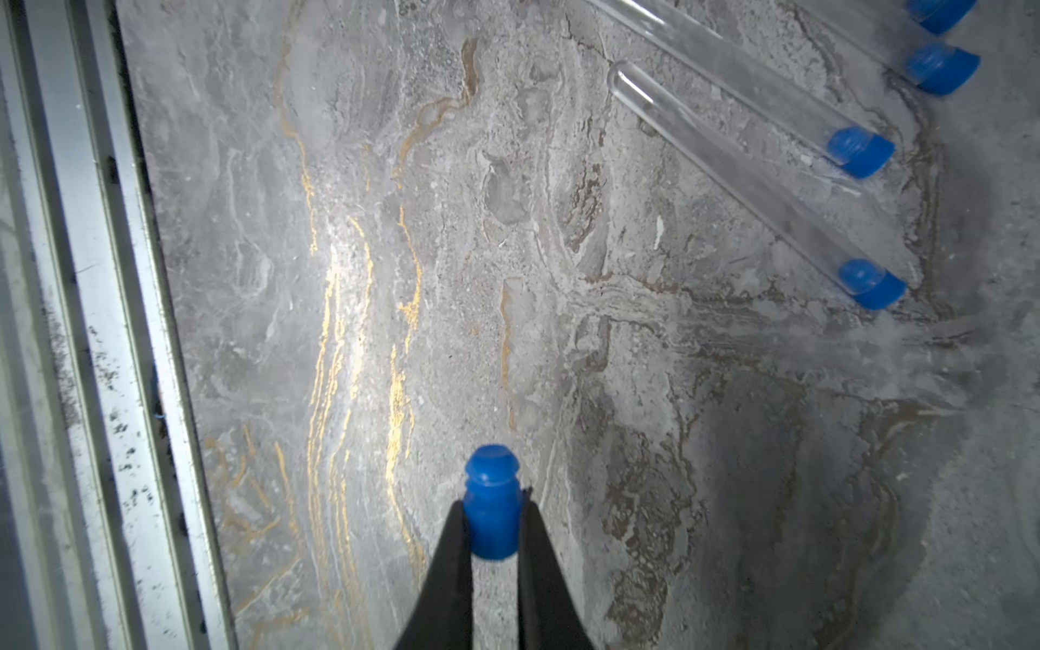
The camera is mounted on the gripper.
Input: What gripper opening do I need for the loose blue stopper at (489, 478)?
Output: Roughly 1.4 cm
